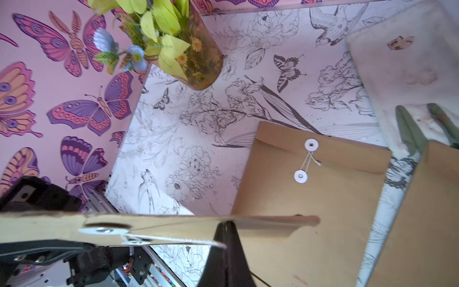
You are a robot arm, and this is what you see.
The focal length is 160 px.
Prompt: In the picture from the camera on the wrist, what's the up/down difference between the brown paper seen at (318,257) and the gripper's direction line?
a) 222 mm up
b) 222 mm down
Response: b)

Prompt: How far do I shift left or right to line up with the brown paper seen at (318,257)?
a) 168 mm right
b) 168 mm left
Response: a)

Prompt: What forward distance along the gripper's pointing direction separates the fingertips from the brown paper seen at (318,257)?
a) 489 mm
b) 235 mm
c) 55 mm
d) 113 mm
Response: d)

